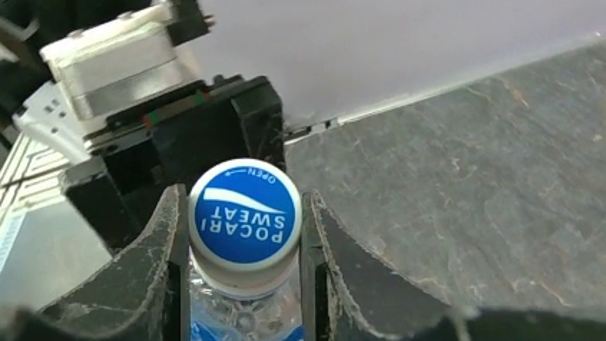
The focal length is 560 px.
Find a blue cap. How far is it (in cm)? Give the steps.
Position in the image: (247, 204)
Endpoints: (244, 159), (244, 271)
Apparent size = 271 − 159 = 112 px
Physical size ≈ 2.7 cm
Depth = focal length × physical size / apparent size = 560 × 2.7 / 112 = 13.5 cm
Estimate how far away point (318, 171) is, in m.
0.746
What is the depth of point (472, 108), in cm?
71.0
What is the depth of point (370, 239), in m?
0.634
